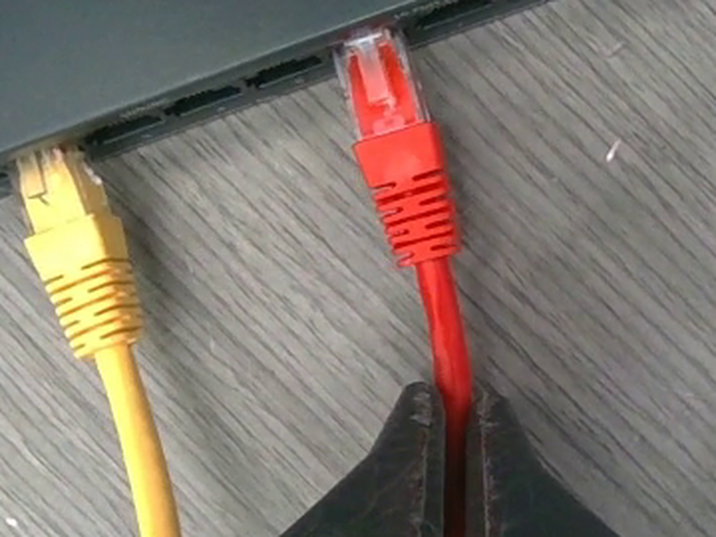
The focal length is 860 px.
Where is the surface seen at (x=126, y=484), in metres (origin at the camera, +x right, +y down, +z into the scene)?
(-0.042, 0.040, 0.164)

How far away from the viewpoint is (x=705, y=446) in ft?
0.457

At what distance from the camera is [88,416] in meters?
0.165

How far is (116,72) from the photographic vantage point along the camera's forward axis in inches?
5.30

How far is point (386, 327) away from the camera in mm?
152

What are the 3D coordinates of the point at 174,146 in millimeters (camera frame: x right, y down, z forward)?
(-32, -22, 161)

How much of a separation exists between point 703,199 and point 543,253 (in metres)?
0.028

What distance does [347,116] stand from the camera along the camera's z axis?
0.502ft

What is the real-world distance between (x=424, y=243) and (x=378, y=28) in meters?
0.033

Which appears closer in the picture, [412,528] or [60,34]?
[412,528]

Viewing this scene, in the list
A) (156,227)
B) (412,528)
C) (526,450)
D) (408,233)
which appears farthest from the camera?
(156,227)

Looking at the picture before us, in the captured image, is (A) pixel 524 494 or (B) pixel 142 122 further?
(B) pixel 142 122

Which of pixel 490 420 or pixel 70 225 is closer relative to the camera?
pixel 490 420

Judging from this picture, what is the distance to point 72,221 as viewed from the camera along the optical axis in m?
0.146

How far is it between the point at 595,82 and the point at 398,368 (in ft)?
0.196

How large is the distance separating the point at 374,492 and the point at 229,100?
0.079m

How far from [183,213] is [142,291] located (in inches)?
0.64

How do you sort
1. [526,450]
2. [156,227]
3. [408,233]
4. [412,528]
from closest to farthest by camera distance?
1. [412,528]
2. [526,450]
3. [408,233]
4. [156,227]

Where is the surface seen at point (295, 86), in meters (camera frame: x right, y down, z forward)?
(-0.010, -0.031, 0.152)

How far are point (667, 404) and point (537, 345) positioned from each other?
0.080 feet

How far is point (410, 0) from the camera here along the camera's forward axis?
0.124m

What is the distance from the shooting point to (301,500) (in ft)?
0.513

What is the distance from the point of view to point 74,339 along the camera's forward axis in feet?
0.485
